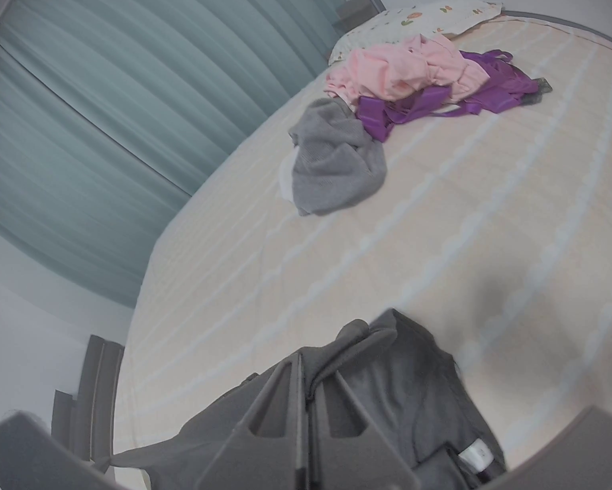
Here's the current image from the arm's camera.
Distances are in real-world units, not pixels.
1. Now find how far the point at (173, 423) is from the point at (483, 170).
approx 62.7 cm
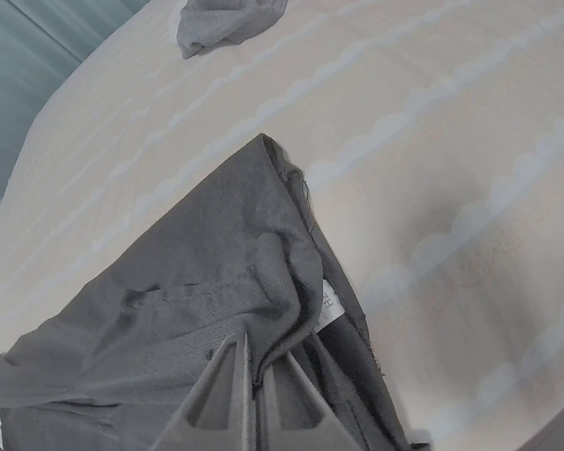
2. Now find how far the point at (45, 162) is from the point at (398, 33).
approx 68.8 cm
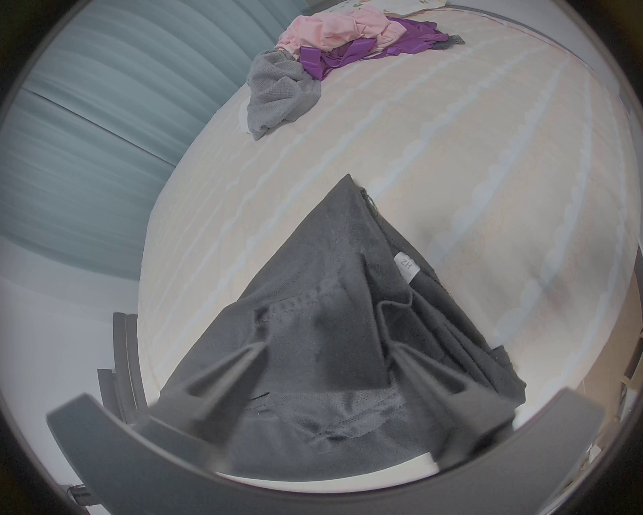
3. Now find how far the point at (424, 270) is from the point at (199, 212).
approx 43.4 cm
